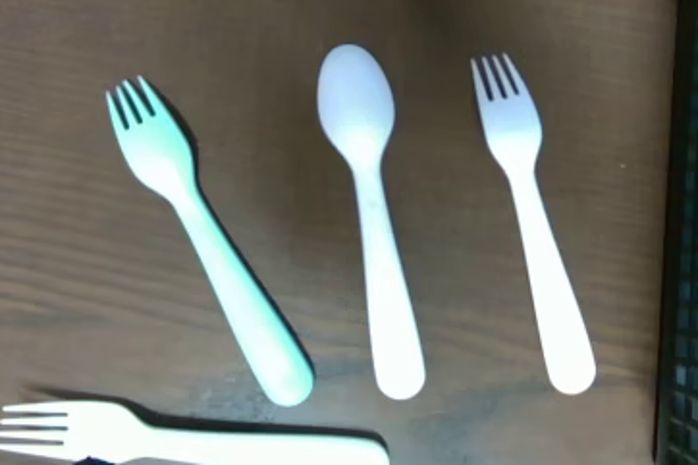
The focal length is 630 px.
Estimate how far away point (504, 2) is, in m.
0.29
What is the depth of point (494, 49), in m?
0.29
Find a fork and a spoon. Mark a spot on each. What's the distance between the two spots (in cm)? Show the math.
Fork: at (236, 292), depth ≈ 27.5 cm
Spoon: at (373, 215), depth ≈ 28.2 cm
Difference across the image ≈ 6.9 cm
Depth difference = 28.2 − 27.5 = 0.7 cm
Total distance = √(difference across the image² + depth difference²) = √(6.9² + 0.7²) = 6.9 cm
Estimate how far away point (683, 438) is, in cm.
26.6
